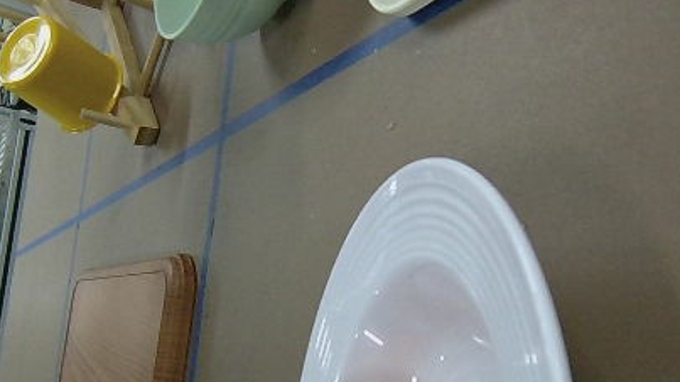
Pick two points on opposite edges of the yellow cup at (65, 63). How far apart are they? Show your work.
Actual span ≈ 6.6 cm
Opposite edges: (37, 106), (82, 39)
Span in the image = sqrt((82 - 37)^2 + (106 - 39)^2) = 81 px
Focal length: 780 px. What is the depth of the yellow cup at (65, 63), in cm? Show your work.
Distance from the camera = focal length * actual span / span in the image = 780 * 6.6 / 81 = 63.6 cm
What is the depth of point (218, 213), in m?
0.502
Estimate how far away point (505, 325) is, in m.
0.173
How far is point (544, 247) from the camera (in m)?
0.254
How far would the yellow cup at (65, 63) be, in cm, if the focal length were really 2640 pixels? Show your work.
Distance from the camera = focal length * actual span / span in the image = 2640 * 6.6 / 81 = 215.1 cm
